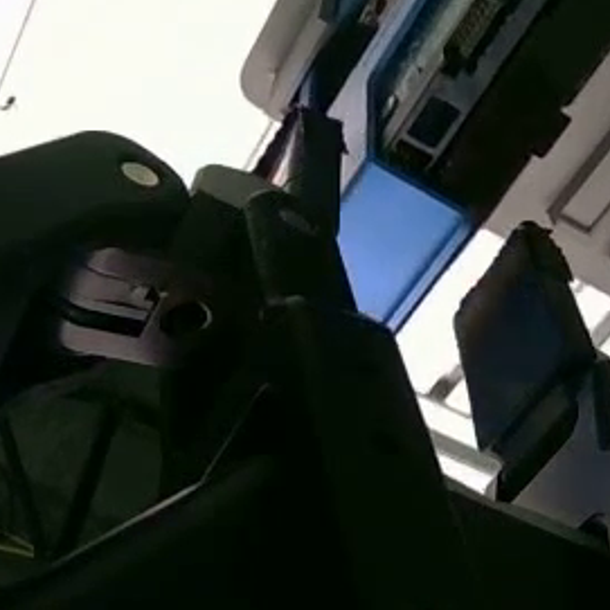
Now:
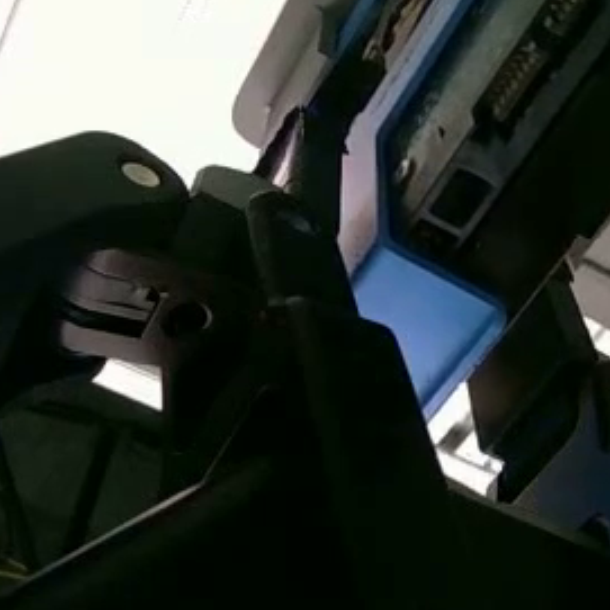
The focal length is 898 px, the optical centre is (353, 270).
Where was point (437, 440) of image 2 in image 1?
[428, 389]
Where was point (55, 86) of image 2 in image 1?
[78, 53]
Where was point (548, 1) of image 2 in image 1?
out of view
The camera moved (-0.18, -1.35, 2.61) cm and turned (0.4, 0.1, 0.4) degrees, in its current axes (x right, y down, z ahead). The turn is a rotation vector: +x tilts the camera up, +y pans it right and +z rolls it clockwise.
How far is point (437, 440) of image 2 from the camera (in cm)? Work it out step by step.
In image 1: (428, 389)
Lens distortion: small
Corrected for the turn = (428, 389) rotated by (-0.4, -0.1, -0.4) degrees = (427, 395)
Shift in y = 395 - 440 = -45 px
Pixels from centre = 395 - 270 = 125 px
Depth = (focal length × move down - pixels from centre × move ahead) / shift = (898 × (-1.35) - 125 × 2.61) / (-45) = (-1212.3 - 326.25) / (-45) = -1538.55 / (-45) = 34.2 cm
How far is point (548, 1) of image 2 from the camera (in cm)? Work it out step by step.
In image 1: out of view, so can't triangulate
Estimated depth ≈ 11.3 cm
